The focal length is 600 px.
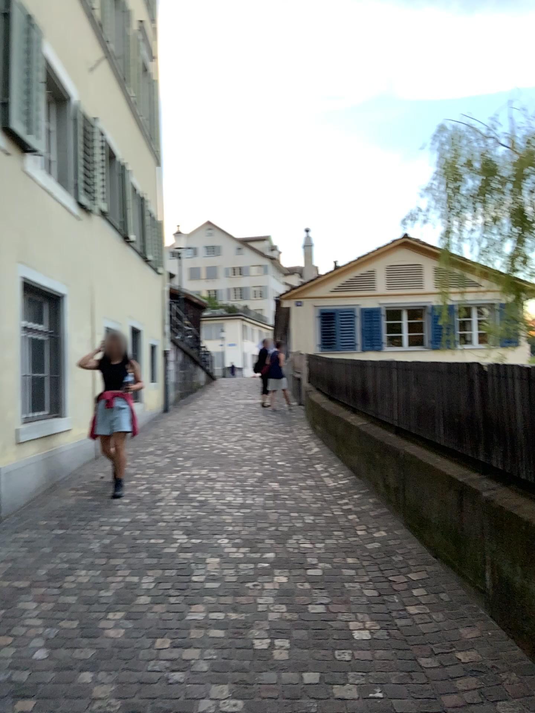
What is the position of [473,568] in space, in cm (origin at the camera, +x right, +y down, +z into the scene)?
(113, 120, 325)

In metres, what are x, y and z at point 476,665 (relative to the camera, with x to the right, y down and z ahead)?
(0.95, 1.44, 2.71)

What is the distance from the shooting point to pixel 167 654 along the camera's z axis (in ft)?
9.25

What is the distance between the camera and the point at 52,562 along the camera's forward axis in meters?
3.98

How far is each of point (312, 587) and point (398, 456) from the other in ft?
5.00

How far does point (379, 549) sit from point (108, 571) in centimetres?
183

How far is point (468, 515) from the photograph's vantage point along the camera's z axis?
131 inches

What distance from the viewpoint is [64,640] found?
2.94m

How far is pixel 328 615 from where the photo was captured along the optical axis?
126 inches

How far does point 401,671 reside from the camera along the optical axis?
2.68 m

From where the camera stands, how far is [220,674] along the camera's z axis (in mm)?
2658

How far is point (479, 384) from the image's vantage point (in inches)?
133

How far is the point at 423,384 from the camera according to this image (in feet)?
14.1

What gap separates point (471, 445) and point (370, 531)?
4.44 feet

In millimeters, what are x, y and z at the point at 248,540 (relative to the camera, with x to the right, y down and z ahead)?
(-135, 1417, 4406)
